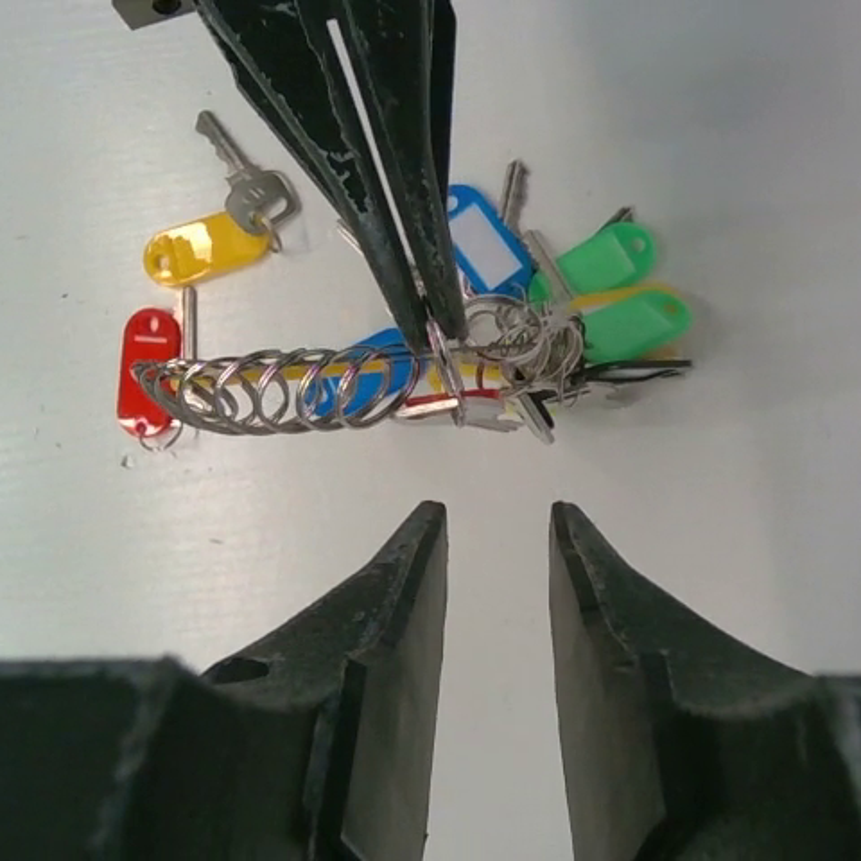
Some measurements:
Question: To increase the gap between the red-tagged key at 153,332 and the blue tag at 495,264 by moving only the red-tagged key at 153,332, do I sweep it right or left in the image?
Answer: Left.

Question: If a person has spotted the red-tagged key at 153,332, is looking rightward in the picture the right advice for finding the blue tag at 495,264?
Answer: Yes.

Question: Which side of the photo is the yellow-tagged key at 200,250 on, right or left?
Answer: Left.

Question: Suppose two copies of the yellow-tagged key at 200,250 slid sideways at the same speed in opposite directions. Which way, right or left, is the one that exits the photo first going?
Answer: Left.

